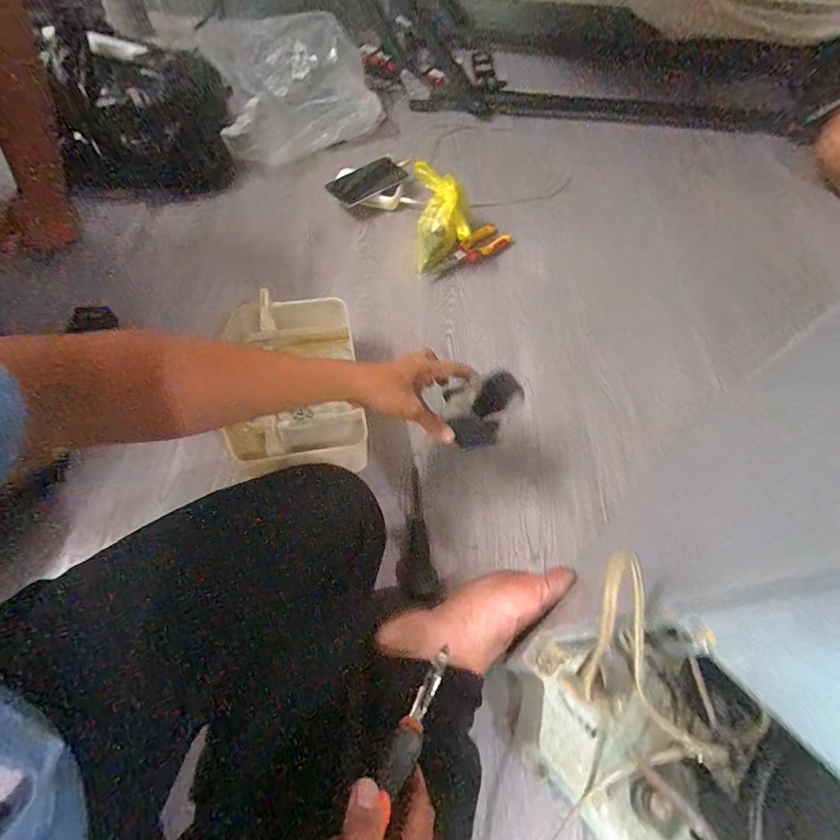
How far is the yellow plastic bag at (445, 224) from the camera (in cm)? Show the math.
Opposite edges: (424, 160), (429, 275)
Real span parallel to the image plane ~ 19.8 cm
Span in pixels = sqrt((429 - 424)**2 + (275 - 160)**2) = 115 px
Focal length ~ 450 px
Distance = focal length * real span / span in pixels = 450 * 19.8 / 115 = 77.5 cm
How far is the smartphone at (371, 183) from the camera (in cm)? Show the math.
Opposite edges: (325, 185), (403, 190)
Real span parallel to the image plane ~ 15.1 cm
Span in pixels = sqrt((403 - 325)**2 + (190 - 185)**2) = 78 px
Distance = focal length * real span / span in pixels = 450 * 15.1 / 78 = 87.1 cm
